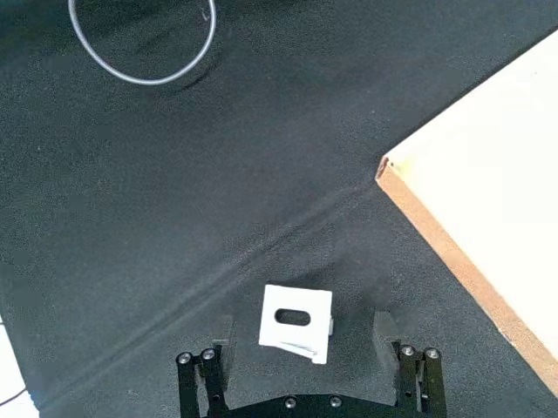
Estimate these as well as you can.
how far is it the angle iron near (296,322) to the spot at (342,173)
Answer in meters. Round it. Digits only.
0.10
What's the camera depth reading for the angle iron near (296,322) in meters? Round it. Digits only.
0.21
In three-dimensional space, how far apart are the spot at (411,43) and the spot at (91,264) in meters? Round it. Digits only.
0.27
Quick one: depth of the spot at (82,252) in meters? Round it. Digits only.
0.24
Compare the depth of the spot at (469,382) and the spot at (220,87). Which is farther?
spot at (220,87)
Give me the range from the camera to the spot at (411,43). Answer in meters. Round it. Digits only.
0.25
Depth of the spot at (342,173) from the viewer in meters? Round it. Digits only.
0.23
